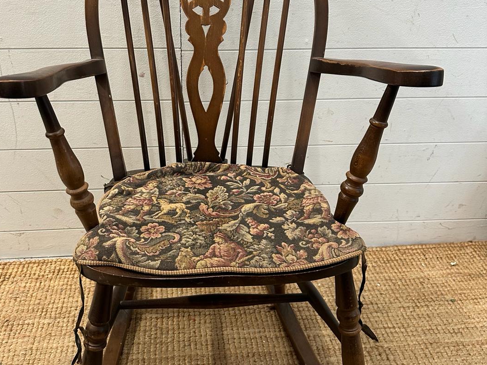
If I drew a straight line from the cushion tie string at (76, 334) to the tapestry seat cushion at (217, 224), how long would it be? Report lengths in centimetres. Around 28.9 centimetres.
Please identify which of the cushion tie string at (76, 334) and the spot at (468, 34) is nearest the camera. The cushion tie string at (76, 334).
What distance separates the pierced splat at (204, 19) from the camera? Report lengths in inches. Around 44.5 inches.
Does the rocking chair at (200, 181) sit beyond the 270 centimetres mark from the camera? No.
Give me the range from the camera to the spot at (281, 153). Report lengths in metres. Around 1.469 metres.
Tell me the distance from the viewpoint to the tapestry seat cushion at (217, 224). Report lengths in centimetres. Around 95.6 centimetres.
